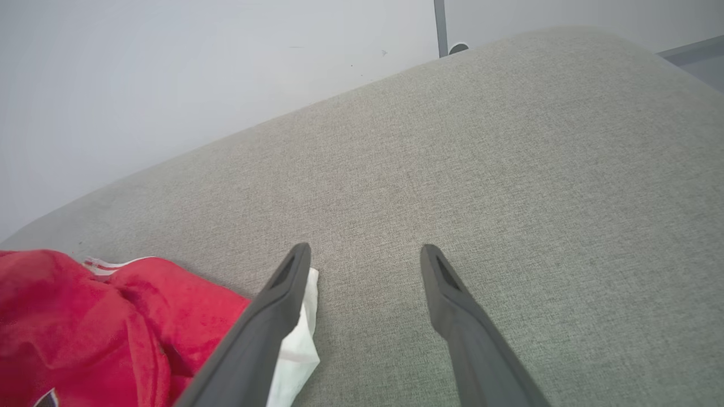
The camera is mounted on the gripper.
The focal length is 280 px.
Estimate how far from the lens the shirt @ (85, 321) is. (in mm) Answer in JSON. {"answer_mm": 197}
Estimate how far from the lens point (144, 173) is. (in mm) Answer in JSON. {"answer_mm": 417}
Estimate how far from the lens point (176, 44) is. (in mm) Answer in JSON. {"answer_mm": 468}
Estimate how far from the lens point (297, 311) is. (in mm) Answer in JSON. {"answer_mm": 87}
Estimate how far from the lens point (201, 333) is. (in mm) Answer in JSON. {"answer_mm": 184}
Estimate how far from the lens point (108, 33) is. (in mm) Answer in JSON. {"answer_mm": 440}
